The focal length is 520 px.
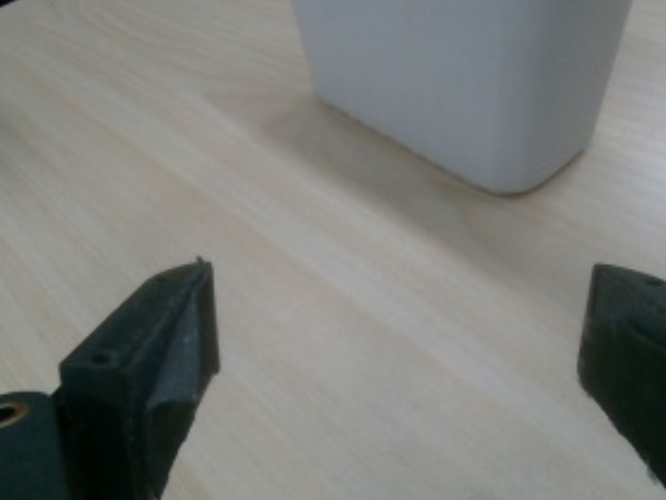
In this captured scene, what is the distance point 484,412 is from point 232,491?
0.082 m

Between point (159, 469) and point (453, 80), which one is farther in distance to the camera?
point (453, 80)

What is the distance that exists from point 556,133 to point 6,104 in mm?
329

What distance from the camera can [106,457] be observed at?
0.067 metres

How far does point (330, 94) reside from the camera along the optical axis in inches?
10.56

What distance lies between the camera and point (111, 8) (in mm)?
410

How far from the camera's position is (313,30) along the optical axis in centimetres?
24.2

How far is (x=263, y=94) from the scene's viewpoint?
300 mm

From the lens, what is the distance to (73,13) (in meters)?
0.417

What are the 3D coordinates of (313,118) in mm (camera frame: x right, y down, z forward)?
(-10, -69, 278)

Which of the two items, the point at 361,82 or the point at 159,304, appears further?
the point at 361,82

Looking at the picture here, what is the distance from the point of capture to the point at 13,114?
1.081 feet

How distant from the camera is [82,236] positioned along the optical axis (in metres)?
0.247

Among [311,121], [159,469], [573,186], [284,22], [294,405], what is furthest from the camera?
[284,22]

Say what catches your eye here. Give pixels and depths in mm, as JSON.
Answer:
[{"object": "container", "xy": [467, 68], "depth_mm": 182}]

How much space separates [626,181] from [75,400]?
222 mm

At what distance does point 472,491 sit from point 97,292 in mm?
167

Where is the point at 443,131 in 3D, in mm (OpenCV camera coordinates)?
(46, -49, 214)
